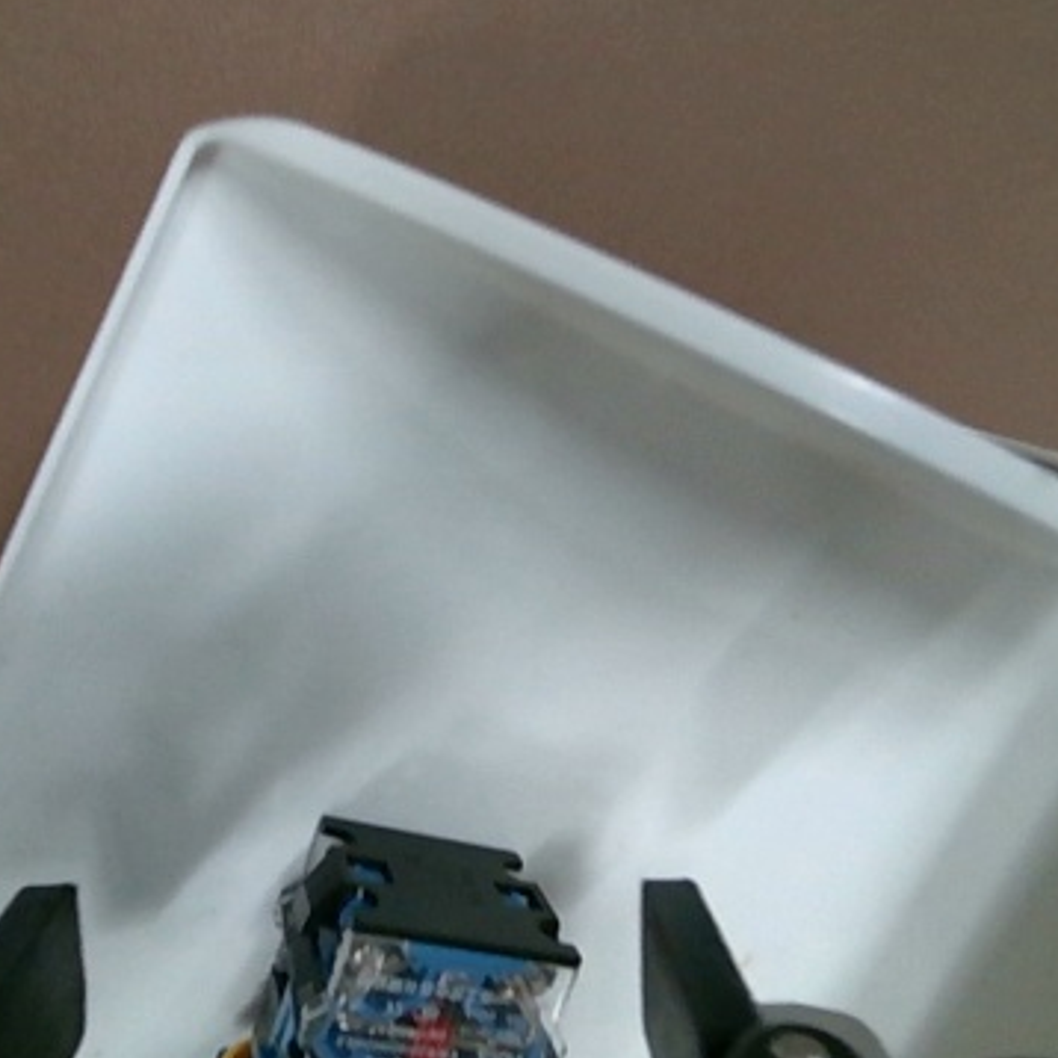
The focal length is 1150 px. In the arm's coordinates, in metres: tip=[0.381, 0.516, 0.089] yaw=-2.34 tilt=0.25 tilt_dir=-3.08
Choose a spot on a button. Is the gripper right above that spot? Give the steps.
Button: pixel (427, 1000)
Spot straight below the gripper: (360, 917)
Error right in the picture: about 0.007 m
Error up in the picture: about -0.004 m
Picture right, in the arm's axes = (cos(yaw), sin(yaw)) = (cos(-2.34), sin(-2.34)) = (-0.696, -0.718)
Picture up, in the arm's axes = (-sin(yaw), cos(yaw)) = (0.718, -0.696)
Move = error right * picture right + error up * picture up = 0.007 * (-0.696, -0.718) + (-0.004) * (0.718, -0.696) = (-0.008, -0.002) m
New position = tip + move = (0.381, 0.516) + (-0.008, -0.002) = (0.373, 0.514) m
Length of the move = sqrt((-0.008)^2 + (-0.002)^2) = 0.008 m
Lined up (within 0.02 m)? 0.008 < 0.02, so yes
